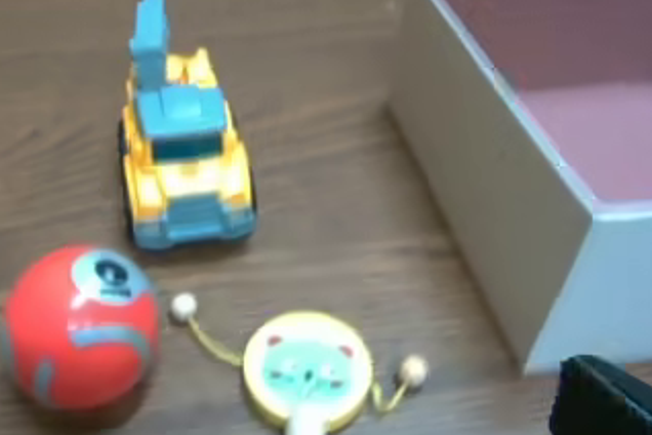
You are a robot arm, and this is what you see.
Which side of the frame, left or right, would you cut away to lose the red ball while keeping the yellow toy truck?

left

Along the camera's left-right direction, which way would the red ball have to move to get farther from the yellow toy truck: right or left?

left

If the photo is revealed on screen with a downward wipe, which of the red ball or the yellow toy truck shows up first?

the yellow toy truck

